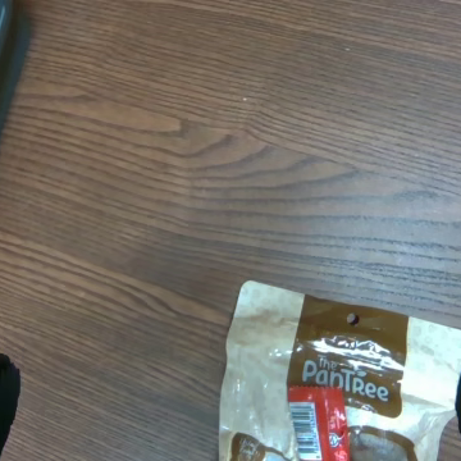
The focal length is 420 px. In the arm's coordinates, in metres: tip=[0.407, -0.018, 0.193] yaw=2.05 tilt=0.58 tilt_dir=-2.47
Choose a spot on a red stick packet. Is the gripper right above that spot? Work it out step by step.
Red stick packet: pixel (315, 402)
Where the gripper would land: (265, 313)
Gap right in the image ~ 0.033 m
Gap up in the image ~ -0.053 m
Image right, in the arm's axes = (cos(yaw), sin(yaw)) = (cos(2.05), sin(2.05)) = (-0.461, 0.887)
Image up, in the arm's axes = (-sin(yaw), cos(yaw)) = (-0.887, -0.461)
Move = gap right * image right + gap up * image up = 0.033 * (-0.461, 0.887) + (-0.053) * (-0.887, -0.461) = (0.032, 0.054) m
Target = tip + move = (0.407, -0.018) + (0.032, 0.054) = (0.439, 0.036) m
Distance to move = sqrt(0.032**2 + 0.054**2) = 0.063 m
Lined up (within 0.02 m)? 0.063 >= 0.02, so no
